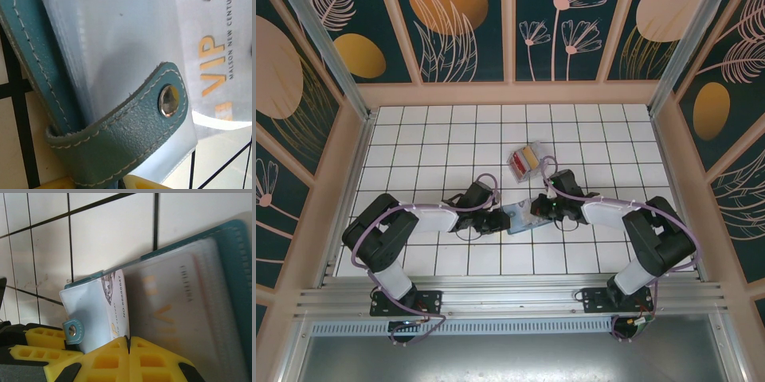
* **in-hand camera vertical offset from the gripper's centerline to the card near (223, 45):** 4.5 cm up
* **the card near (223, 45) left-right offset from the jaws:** 5.2 cm right
